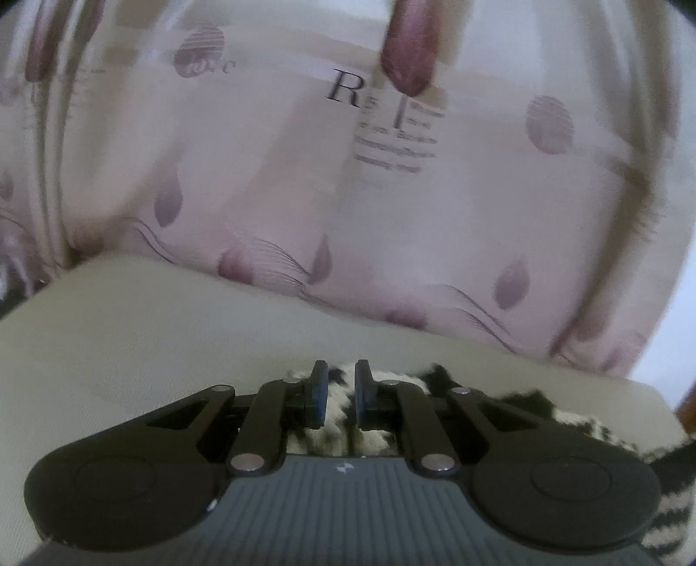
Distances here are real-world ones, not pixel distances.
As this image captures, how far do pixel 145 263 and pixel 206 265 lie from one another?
0.107 metres

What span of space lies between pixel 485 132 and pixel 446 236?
13.7 centimetres

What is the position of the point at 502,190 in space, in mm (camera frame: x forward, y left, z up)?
(348, -191, 119)

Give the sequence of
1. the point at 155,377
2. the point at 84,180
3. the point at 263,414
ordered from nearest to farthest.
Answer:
1. the point at 263,414
2. the point at 155,377
3. the point at 84,180

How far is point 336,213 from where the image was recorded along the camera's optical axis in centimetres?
36.7

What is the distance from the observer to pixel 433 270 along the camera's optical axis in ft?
1.327

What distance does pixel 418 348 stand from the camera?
1.322 ft

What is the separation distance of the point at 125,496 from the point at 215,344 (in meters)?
0.305

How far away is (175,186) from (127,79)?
0.178m

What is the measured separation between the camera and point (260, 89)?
0.325 meters

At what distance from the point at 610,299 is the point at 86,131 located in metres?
0.800

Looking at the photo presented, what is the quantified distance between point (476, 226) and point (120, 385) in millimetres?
428

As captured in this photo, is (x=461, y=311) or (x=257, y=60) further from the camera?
(x=461, y=311)

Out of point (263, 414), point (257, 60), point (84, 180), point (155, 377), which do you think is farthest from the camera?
point (84, 180)

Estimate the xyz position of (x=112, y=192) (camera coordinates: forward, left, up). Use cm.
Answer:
(38.0, 34.7, 14.4)

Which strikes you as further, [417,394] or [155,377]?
[155,377]

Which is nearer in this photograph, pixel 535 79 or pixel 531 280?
pixel 535 79

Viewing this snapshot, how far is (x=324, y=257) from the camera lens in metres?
0.400

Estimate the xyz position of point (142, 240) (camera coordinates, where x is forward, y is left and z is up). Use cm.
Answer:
(43.7, 31.6, 7.6)

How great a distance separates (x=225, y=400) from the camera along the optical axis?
0.272 feet

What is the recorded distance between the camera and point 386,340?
0.405 meters

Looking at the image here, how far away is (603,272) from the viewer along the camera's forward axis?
0.362 meters

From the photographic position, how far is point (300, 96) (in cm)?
32.2
